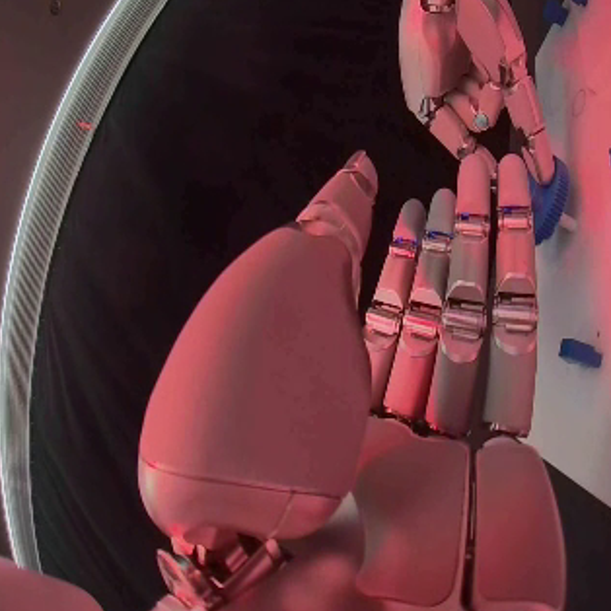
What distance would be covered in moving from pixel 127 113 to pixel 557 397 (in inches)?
53.70

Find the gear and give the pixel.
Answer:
(551, 205)

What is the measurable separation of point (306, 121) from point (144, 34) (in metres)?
1.09

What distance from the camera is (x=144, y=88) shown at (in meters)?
0.84

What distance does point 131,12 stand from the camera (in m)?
0.80

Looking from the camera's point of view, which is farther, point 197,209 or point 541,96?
point 197,209

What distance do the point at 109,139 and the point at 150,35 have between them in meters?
0.46

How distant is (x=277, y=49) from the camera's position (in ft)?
2.15

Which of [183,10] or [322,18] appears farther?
[183,10]

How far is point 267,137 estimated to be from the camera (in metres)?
0.65

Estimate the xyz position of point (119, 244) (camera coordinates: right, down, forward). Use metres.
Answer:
(-0.661, -0.150, 0.801)

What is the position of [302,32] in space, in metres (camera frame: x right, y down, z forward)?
(-0.024, -0.667, 0.636)

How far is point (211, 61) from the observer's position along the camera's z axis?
2.410 ft

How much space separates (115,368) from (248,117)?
0.78 m

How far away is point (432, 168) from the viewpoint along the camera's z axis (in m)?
0.53

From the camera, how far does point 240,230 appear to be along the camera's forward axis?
661 mm

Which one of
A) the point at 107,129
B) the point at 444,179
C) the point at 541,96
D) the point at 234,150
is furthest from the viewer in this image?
the point at 107,129

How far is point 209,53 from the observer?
0.74 m
